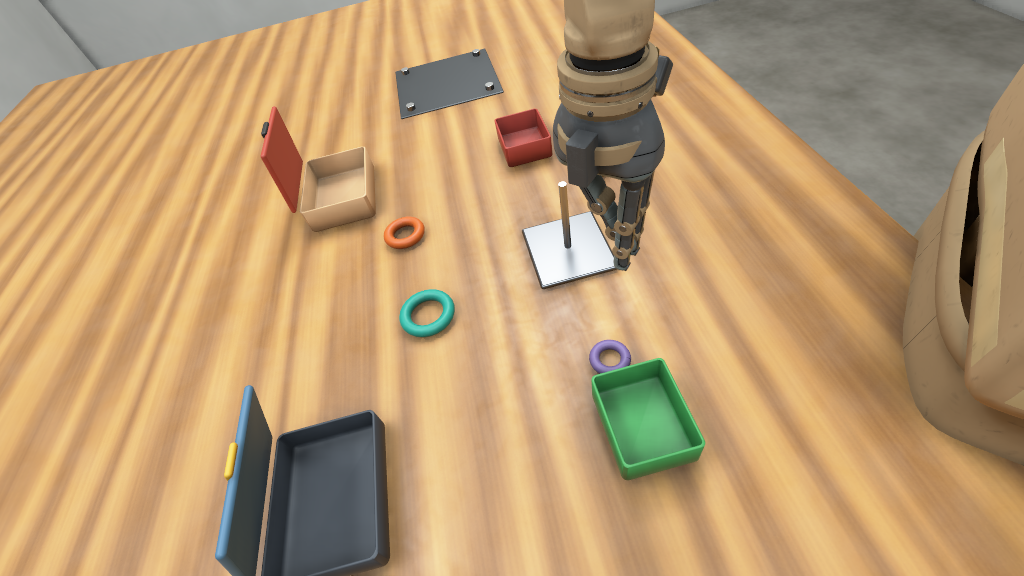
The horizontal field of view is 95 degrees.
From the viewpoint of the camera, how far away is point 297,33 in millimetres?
1378

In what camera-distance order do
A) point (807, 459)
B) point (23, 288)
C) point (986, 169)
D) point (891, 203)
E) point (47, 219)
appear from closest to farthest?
point (807, 459) < point (986, 169) < point (23, 288) < point (47, 219) < point (891, 203)

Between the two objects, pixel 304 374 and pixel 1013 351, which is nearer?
pixel 1013 351

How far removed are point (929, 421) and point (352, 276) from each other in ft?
2.305

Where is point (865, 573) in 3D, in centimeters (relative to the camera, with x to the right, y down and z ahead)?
(29.2, 23.6, 39.0)

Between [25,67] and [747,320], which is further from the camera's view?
[25,67]

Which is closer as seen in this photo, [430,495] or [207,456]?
[430,495]

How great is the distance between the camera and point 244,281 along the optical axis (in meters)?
0.734

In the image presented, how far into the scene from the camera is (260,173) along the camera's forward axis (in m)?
0.926

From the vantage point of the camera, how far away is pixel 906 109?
197.1cm

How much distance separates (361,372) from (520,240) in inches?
11.33

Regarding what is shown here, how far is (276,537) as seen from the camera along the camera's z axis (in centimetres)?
46.2

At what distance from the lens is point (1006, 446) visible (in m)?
0.418

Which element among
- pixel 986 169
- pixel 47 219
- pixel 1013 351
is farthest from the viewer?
pixel 47 219

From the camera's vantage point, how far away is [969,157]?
536 mm

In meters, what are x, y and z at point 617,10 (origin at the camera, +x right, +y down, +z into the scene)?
(0.055, -0.144, 0.244)

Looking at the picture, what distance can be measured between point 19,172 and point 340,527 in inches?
49.27

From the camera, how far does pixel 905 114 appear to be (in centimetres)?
195.2

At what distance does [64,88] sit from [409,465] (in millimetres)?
1685

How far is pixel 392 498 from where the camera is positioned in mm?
488

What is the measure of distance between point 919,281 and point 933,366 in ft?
0.417

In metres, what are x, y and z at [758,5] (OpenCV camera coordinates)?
(1.440, -1.651, 2.755)

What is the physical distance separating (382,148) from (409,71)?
294 mm
